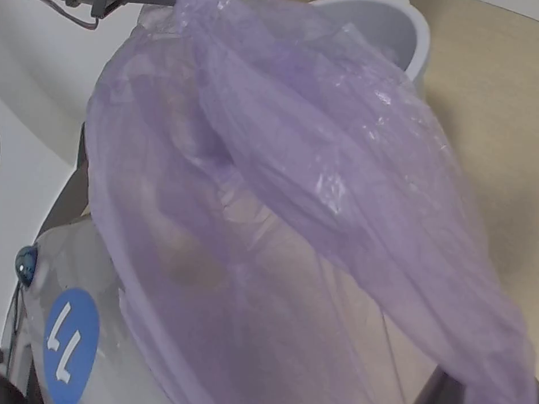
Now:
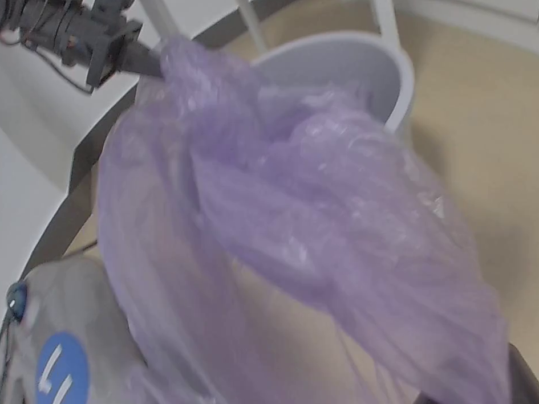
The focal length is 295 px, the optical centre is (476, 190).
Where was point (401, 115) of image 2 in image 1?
[417, 71]
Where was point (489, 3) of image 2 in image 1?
out of view
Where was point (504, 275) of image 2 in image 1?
[513, 238]
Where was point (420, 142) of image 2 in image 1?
[431, 109]
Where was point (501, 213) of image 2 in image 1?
[511, 178]
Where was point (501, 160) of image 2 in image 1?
[511, 127]
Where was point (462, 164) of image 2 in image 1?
[473, 130]
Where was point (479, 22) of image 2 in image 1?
out of view
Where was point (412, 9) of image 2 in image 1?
out of view
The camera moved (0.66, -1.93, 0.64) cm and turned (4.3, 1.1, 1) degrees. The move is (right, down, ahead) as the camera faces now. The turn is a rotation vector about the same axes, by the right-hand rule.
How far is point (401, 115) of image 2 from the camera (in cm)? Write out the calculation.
Match in image 1: (417, 71)
Lens distortion: too large to triangulate
Depth by eye ≈ 19.5 cm
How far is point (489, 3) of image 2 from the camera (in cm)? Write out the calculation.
Match in image 1: out of view, so can't triangulate
Depth by eye ≈ 61.7 cm
